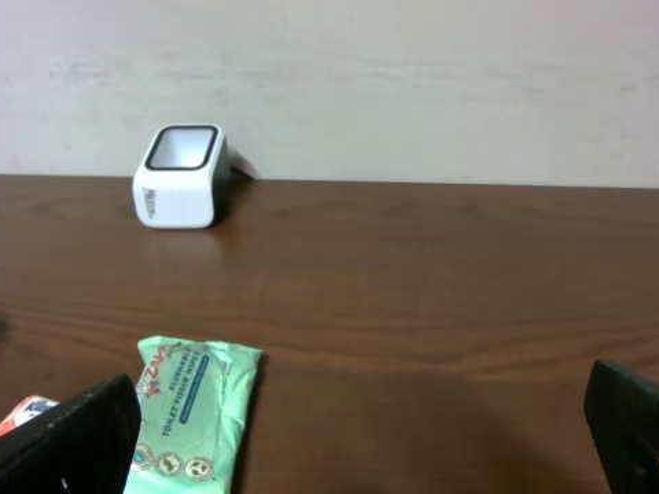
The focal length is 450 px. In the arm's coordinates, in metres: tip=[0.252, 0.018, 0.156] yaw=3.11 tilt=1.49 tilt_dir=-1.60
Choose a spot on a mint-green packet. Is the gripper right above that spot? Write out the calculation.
Mint-green packet: at (194, 386)
Spot straight below the gripper: below the image
Gap right in the image ≈ -0.098 m
Gap up in the image ≈ 0.124 m
Image right, in the arm's axes = (cos(yaw), sin(yaw)) = (cos(3.11), sin(3.11)) = (-1.000, 0.032)
Image up, in the arm's axes = (-sin(yaw), cos(yaw)) = (-0.032, -1.000)
Move = gap right * image right + gap up * image up = -0.098 * (-1.000, 0.032) + 0.124 * (-0.032, -1.000) = (0.094, -0.127) m
Goal = tip + move = (0.252, 0.018) + (0.094, -0.127) = (0.346, -0.109) m
Length of the move = sqrt(0.094^2 + (-0.127)^2) = 0.158 m
Lined up (within 0.02 m)? 0.158 >= 0.02, so no
